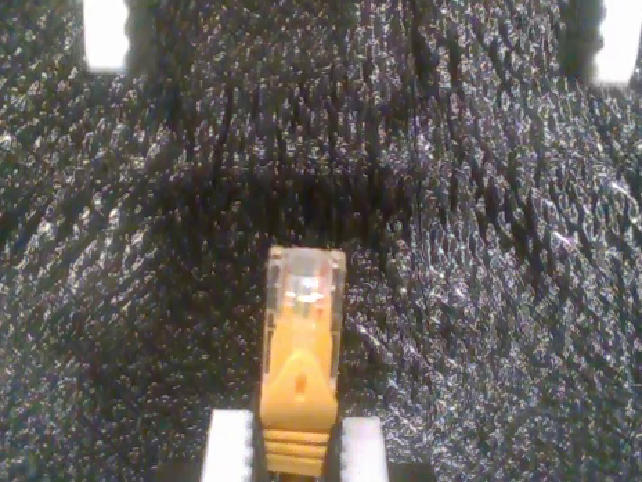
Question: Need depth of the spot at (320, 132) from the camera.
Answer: About 16.0 in.

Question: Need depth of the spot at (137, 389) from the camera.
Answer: About 15.2 in.

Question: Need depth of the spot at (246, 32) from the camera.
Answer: About 16.1 in.

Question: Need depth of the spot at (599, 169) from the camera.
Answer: About 16.2 in.

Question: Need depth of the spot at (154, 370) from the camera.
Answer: About 15.3 in.

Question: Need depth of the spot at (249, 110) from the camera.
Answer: About 16.0 in.

